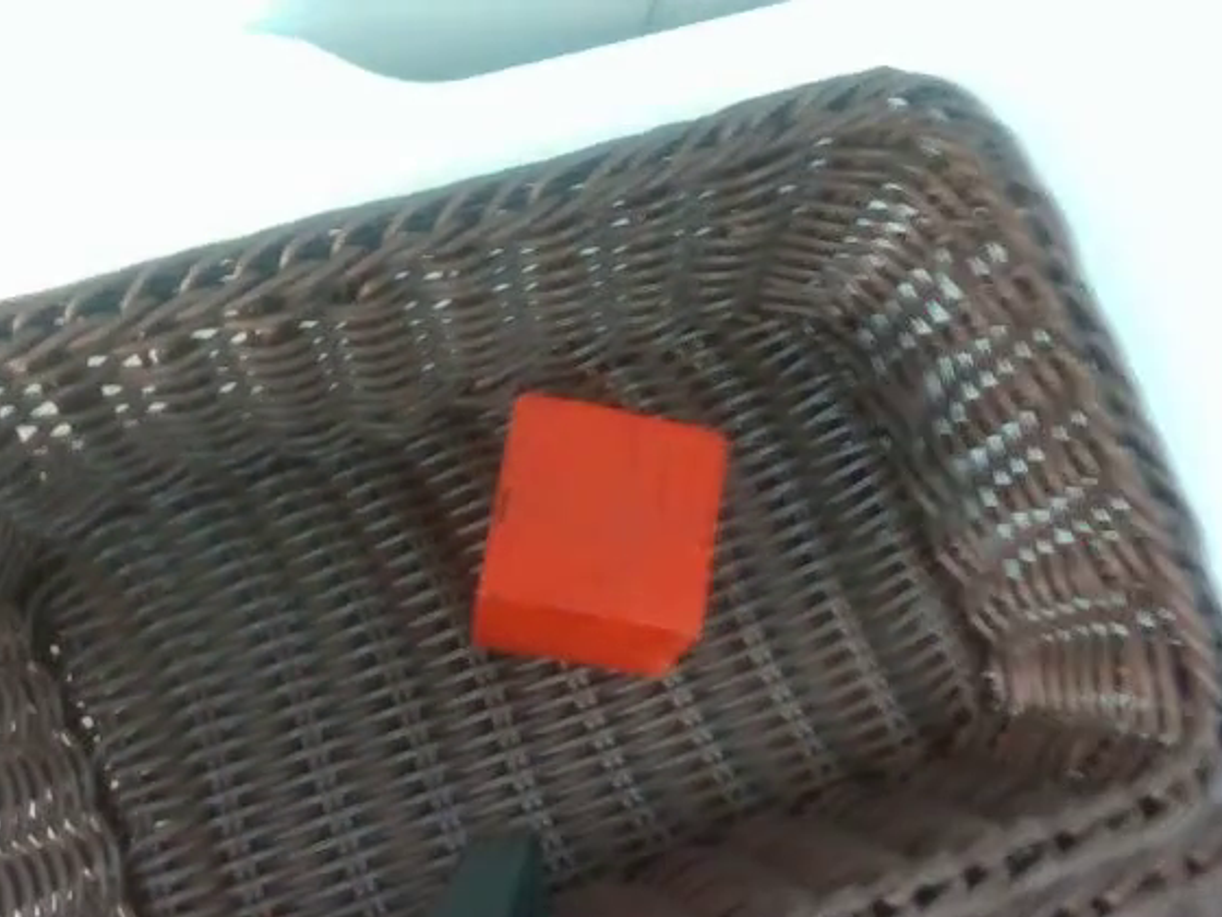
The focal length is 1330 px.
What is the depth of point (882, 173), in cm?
32.8
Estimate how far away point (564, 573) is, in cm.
28.8
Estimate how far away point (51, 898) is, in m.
0.292
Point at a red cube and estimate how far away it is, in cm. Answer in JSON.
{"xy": [603, 531], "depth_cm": 29.2}
